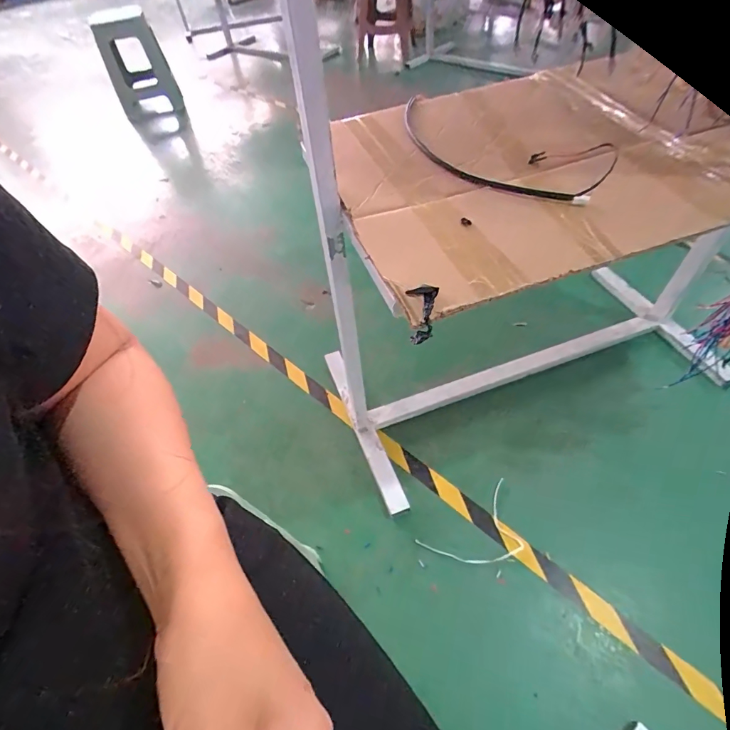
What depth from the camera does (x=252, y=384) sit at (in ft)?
3.722

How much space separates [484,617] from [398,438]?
40.8cm

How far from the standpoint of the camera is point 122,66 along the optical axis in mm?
1981

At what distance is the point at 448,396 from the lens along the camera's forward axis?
1038mm

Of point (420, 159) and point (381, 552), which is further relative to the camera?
point (381, 552)

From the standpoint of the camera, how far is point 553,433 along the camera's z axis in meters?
0.973

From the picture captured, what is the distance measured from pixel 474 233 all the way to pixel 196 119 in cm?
220.5

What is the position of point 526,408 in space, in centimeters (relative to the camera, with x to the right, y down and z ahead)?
(40.1, 10.7, 101.6)

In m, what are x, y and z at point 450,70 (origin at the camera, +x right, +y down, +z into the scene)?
(0.451, -1.563, 2.163)

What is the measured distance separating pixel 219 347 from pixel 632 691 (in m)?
1.208

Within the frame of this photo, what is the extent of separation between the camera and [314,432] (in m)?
1.024

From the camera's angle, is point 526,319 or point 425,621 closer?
point 425,621

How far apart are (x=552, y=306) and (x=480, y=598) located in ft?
2.586

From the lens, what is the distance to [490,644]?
0.756 m

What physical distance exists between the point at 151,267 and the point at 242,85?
4.963 ft

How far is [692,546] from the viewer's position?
853 millimetres

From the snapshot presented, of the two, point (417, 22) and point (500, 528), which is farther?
point (417, 22)

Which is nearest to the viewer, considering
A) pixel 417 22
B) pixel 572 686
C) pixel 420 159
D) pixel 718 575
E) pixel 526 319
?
pixel 420 159

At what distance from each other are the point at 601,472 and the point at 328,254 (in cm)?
78.5

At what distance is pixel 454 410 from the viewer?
1.044m

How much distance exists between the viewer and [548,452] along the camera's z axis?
3.145 feet

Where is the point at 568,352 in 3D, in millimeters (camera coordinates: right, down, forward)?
(544, -33, 1092)

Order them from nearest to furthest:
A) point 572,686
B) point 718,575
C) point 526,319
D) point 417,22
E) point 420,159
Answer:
1. point 420,159
2. point 572,686
3. point 718,575
4. point 526,319
5. point 417,22
